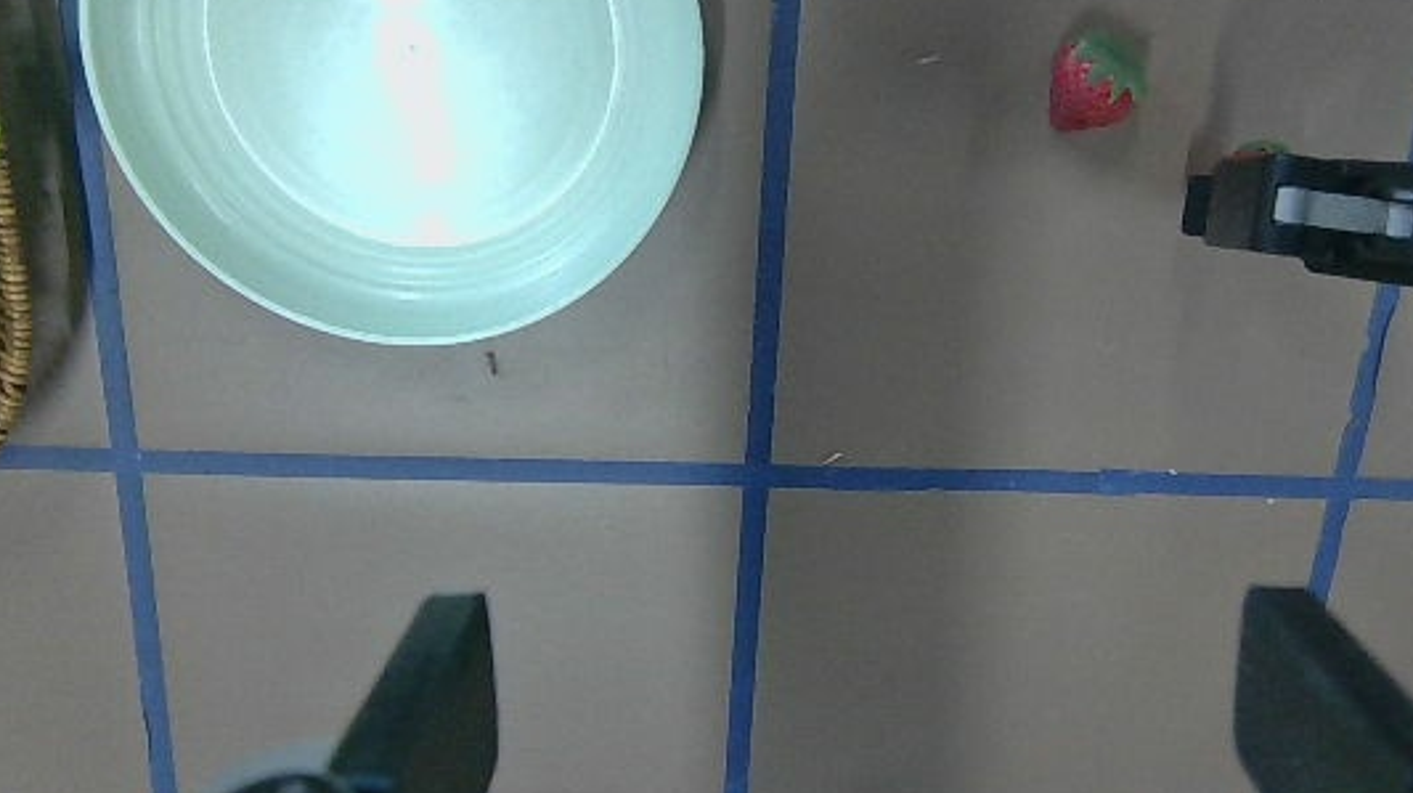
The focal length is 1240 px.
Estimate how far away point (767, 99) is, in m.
0.43
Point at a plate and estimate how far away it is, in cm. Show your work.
Position in the image: (391, 3)
Edge pixels: (80, 33), (701, 33)
Size in pixels = 701 - 80 = 621 px
Physical size ≈ 19.5 cm
Distance = focal length × physical size / size in pixels = 1240 × 19.5 / 621 = 38.9 cm
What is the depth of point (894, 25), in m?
0.43
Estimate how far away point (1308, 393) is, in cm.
48.5
